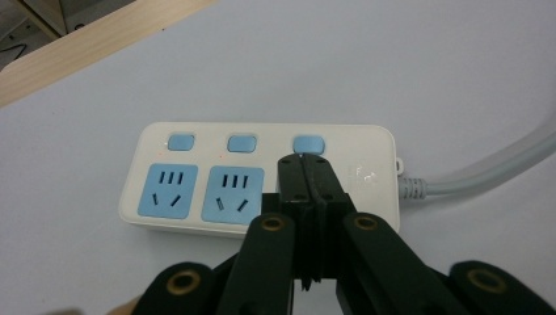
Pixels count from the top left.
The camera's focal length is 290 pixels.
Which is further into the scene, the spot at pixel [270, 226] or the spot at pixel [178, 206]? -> the spot at pixel [178, 206]
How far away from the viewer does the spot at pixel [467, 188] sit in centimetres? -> approximately 17.1 centimeters
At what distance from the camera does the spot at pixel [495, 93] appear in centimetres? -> approximately 20.1 centimeters
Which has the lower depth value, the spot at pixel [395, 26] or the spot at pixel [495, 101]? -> the spot at pixel [495, 101]
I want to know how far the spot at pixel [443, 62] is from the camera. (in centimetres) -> approximately 21.7 centimeters
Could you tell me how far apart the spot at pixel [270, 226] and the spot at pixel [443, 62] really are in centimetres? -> approximately 21.3 centimeters
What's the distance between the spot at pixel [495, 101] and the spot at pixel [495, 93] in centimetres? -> approximately 0.7 centimeters
